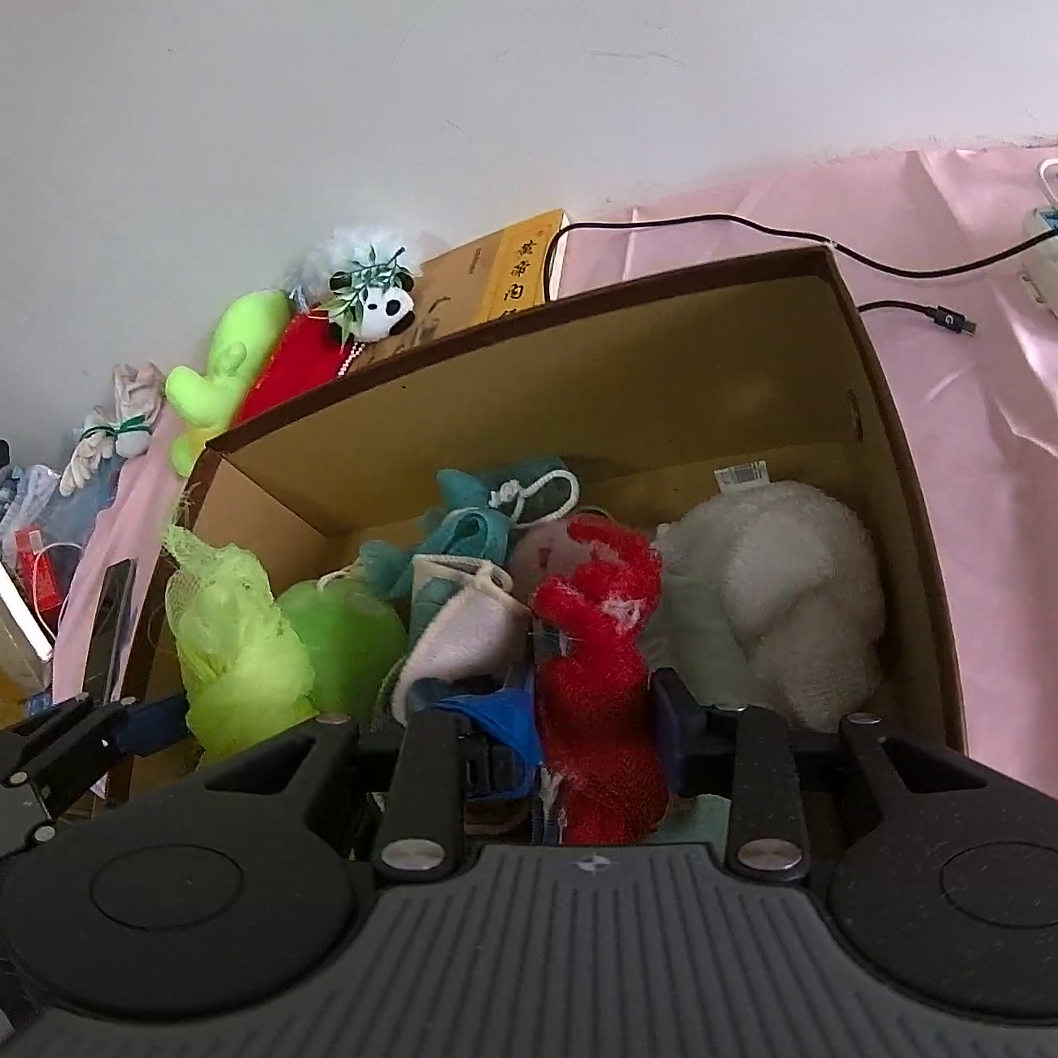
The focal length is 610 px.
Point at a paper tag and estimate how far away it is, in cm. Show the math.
Location: (748, 475)
Endpoints: (717, 482), (767, 471)
Size in the image = sqrt((767 - 717)**2 + (482 - 471)**2) = 51 px
Physical size ~ 1.9 cm
Depth = focal length * physical size / size in the image = 610 * 1.9 / 51 = 22.7 cm
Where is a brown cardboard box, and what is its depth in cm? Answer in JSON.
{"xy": [653, 383], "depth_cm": 24.4}
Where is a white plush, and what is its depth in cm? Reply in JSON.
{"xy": [789, 560], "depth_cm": 18.4}
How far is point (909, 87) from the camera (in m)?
0.306
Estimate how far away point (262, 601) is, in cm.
17.7
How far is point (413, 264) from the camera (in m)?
0.452
